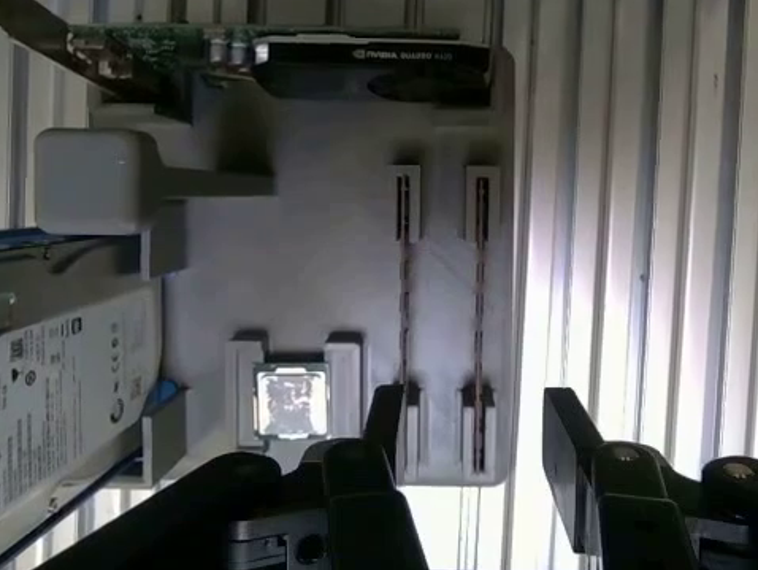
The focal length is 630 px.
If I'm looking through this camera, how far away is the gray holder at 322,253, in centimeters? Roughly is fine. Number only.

30

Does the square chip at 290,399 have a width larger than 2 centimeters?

Yes

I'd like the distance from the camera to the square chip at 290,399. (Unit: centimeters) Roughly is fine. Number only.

30

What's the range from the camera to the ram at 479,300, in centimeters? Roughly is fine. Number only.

30

